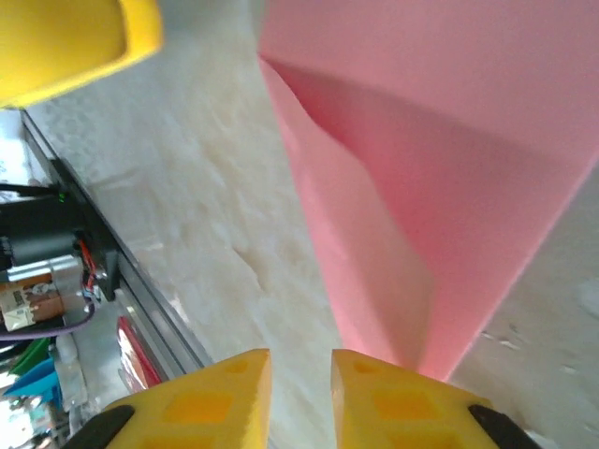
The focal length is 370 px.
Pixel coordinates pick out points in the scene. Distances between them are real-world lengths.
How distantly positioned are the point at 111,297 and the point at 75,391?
0.416 m

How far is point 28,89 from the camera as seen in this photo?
0.262 ft

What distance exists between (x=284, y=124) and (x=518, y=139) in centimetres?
7.1

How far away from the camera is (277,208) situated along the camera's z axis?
135mm

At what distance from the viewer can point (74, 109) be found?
0.323 m

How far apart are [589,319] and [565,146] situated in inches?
1.32

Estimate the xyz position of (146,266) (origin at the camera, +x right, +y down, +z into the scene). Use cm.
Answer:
(-11.0, 2.7, 26.4)

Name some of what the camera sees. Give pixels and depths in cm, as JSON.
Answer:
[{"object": "paper", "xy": [440, 159], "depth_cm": 8.5}]

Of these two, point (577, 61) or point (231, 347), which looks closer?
point (577, 61)

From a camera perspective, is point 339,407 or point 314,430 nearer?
point 339,407

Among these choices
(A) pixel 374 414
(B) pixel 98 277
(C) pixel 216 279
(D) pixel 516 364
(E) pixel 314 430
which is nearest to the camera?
(A) pixel 374 414

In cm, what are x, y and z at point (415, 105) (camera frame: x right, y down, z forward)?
(2.7, -2.9, 8.7)

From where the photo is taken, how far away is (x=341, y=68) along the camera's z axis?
0.329 feet

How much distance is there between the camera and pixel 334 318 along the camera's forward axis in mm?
125

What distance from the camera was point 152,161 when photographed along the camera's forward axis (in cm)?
21.5

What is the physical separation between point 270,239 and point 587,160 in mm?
101

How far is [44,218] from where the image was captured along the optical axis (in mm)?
337

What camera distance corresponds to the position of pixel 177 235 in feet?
0.688
